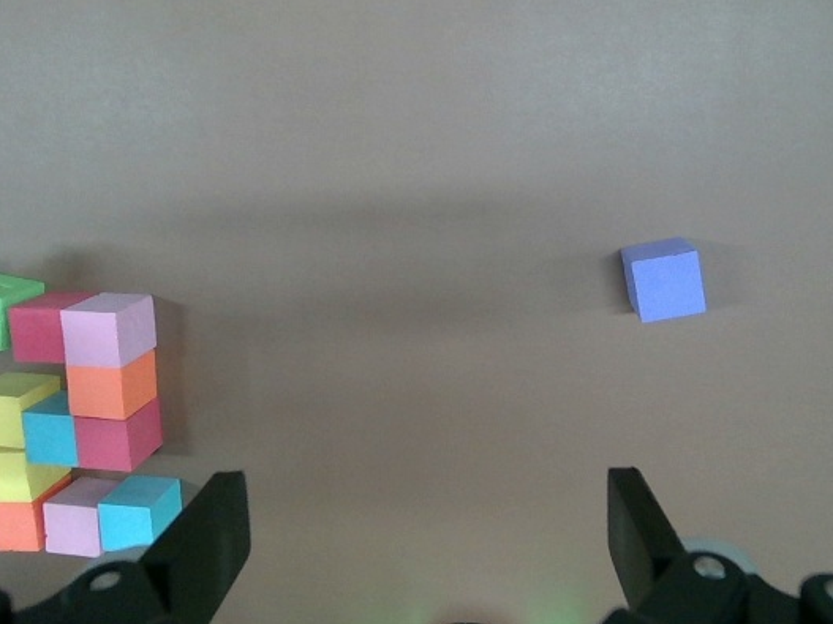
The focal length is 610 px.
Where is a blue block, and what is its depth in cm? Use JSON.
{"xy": [661, 269], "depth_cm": 54.7}
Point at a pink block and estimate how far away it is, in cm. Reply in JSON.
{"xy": [109, 330], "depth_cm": 61.0}
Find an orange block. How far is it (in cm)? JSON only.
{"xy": [103, 394], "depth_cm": 62.9}
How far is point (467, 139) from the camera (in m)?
0.602
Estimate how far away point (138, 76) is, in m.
0.618
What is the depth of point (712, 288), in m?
0.608
